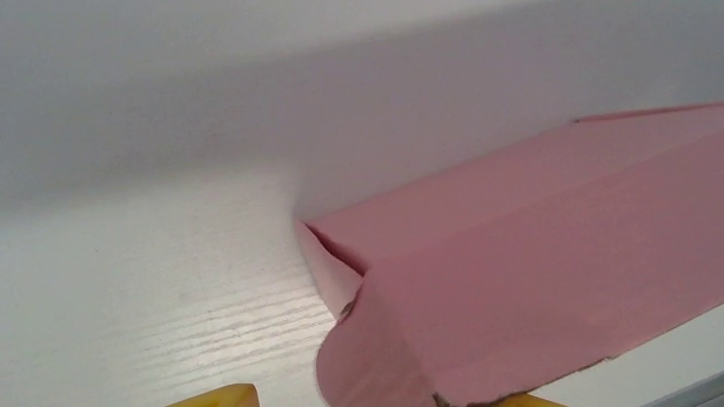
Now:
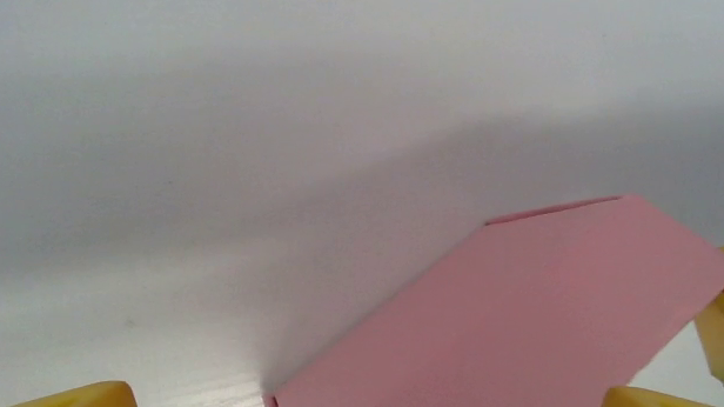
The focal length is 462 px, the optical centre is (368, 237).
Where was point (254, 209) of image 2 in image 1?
[307, 171]
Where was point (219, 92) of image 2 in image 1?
[264, 32]
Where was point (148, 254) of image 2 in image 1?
[195, 226]
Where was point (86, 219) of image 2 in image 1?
[123, 189]
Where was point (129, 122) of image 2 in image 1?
[163, 73]
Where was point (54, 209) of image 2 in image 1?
[86, 180]
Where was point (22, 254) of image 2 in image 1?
[56, 232]
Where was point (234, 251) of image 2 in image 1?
[287, 218]
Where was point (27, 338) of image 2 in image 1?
[73, 321]
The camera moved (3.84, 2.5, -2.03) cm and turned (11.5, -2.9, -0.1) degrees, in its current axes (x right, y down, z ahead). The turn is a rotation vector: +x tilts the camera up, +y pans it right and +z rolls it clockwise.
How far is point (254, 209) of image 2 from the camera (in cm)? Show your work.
In image 1: (307, 171)
Lens distortion: small
Without the rotation = (307, 171) rotated by (-11.5, 2.9, 0.1) degrees = (331, 264)
Shift in x = 331 - 254 = 77 px
Pixels from centre = 331 - 368 = -37 px
Depth = (focal length × move right - pixels from centre × move ahead) / shift = (462 × 3.84 - (-37) × (-2.03)) / 77 = (1774.08 - 75.11) / 77 = 1698.97 / 77 = 22.1 cm
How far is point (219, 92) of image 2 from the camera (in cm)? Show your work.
In image 1: (264, 32)
Lens distortion: small
Without the rotation = (264, 32) rotated by (-11.5, 2.9, 0.1) degrees = (294, 136)
Shift in x = 294 - 219 = 75 px
Pixels from centre = 294 - 368 = -74 px
Depth = (focal length × move right - pixels from centre × move ahead) / shift = (462 × 3.84 - (-74) × (-2.03)) / 75 = (1774.08 - 150.22) / 75 = 1623.86 / 75 = 21.7 cm
